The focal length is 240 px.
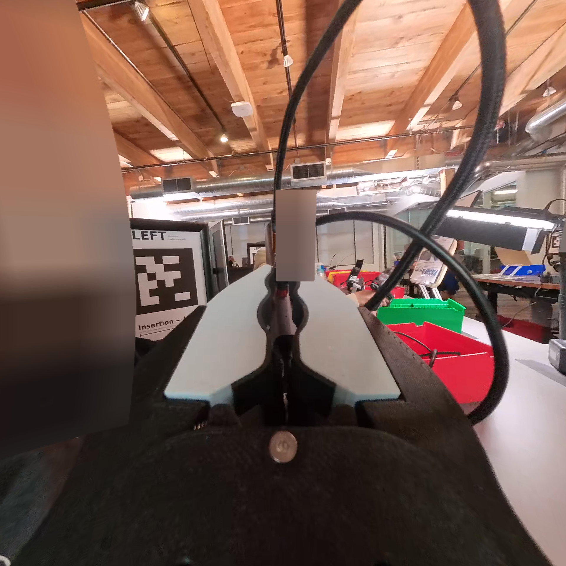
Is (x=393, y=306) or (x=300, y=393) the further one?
(x=393, y=306)

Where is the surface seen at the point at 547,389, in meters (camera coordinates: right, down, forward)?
(0.535, 0.215, 0.480)

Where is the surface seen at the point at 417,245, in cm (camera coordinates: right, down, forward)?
(4.3, -1.2, 7.7)

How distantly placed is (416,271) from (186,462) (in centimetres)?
150.2

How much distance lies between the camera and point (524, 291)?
2102mm

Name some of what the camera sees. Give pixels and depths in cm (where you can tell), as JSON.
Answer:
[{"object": "green bin", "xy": [419, 312], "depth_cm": 86.7}, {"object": "black usb cable", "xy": [472, 150]}, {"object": "white table", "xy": [527, 459], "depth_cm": 32.6}]

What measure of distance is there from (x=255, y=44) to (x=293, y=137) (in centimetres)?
208.5

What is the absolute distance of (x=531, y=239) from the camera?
25.99 inches

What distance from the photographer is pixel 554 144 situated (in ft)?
13.51

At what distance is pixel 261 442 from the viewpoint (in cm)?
5.1

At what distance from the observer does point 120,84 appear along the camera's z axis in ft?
8.56

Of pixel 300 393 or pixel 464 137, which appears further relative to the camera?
pixel 464 137

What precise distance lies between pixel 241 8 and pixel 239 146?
255.3 cm

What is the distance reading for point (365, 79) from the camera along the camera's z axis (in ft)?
10.59

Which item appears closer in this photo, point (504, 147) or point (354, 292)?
point (354, 292)

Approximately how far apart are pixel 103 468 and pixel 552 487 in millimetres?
481

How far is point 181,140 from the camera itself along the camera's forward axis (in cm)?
380.5

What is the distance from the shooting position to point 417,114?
348.6cm
